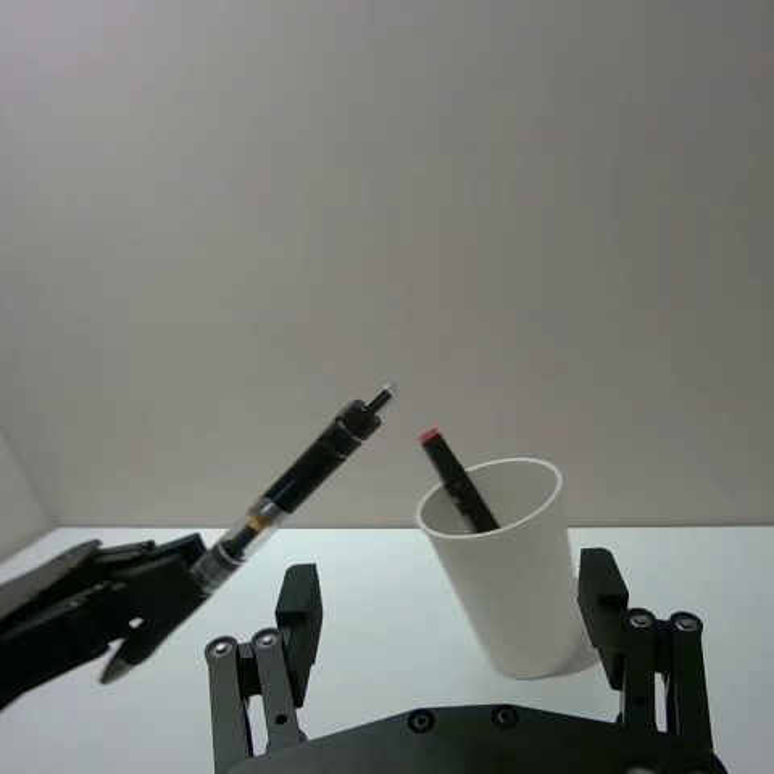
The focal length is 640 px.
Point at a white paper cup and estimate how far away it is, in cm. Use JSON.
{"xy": [511, 576], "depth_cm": 35.1}
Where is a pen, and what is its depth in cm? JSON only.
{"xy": [358, 420], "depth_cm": 20.2}
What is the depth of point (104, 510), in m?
0.854
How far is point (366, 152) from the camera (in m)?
0.470
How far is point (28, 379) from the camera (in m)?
0.799
